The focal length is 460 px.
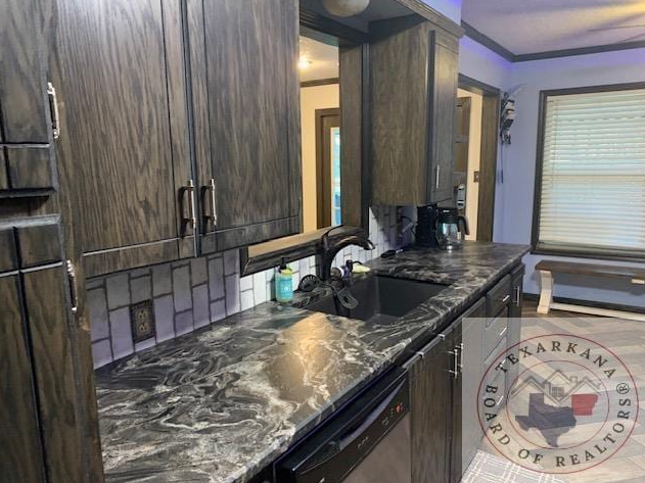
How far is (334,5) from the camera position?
1.95 metres

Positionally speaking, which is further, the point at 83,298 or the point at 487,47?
the point at 487,47

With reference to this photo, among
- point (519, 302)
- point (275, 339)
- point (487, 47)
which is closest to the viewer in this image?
point (275, 339)

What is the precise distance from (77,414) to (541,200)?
16.5 feet

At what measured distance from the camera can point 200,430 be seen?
3.35 ft

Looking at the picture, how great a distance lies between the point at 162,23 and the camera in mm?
1041

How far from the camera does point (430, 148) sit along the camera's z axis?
2444 millimetres

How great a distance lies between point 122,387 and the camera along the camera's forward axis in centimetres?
122

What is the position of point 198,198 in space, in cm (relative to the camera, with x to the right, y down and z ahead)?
(-32, -11, 118)

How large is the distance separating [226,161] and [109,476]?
769mm

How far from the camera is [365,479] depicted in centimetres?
127

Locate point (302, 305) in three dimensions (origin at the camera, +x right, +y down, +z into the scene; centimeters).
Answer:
(-8, 27, 192)

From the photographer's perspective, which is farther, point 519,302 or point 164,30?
point 519,302

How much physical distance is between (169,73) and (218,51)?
0.18m

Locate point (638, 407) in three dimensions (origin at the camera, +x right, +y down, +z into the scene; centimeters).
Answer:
(198, 104, 289)

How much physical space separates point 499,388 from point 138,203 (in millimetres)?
2386

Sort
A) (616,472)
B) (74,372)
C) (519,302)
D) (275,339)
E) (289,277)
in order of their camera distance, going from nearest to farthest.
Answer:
(74,372) < (275,339) < (289,277) < (616,472) < (519,302)

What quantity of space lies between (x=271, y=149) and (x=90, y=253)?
621 millimetres

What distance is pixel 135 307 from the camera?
142cm

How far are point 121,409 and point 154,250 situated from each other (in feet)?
1.30

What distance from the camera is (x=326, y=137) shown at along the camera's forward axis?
517 centimetres

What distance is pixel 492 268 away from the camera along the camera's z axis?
8.22ft

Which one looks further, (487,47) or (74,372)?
(487,47)
